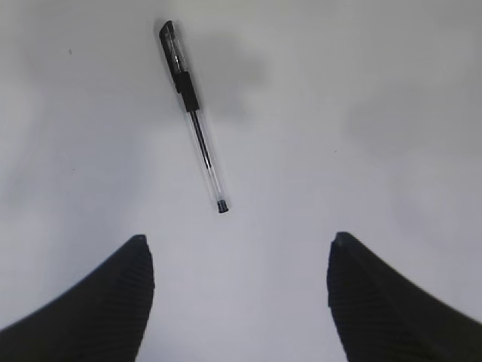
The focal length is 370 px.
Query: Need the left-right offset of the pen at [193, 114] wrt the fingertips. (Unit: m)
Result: 0.032 metres left
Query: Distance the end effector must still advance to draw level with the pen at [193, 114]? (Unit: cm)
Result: around 17.7 centimetres
